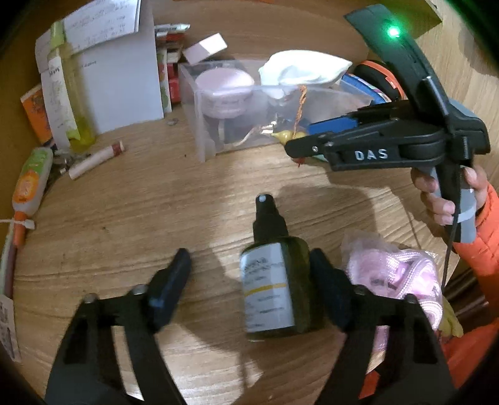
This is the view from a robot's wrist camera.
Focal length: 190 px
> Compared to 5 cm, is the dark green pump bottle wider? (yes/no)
no
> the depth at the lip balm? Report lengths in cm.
17.1 cm
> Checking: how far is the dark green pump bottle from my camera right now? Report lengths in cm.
7.7 cm
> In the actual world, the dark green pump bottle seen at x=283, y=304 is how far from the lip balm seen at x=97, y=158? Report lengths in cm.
23.9 cm
